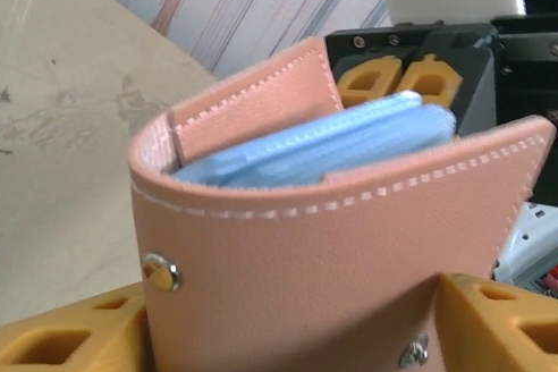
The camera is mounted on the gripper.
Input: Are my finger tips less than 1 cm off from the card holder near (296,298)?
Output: No.
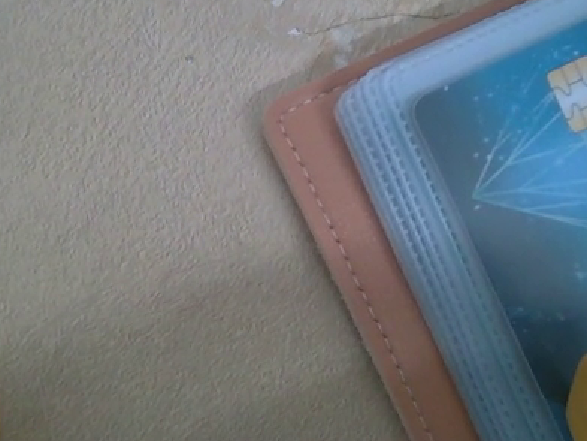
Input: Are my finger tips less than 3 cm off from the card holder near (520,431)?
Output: No.
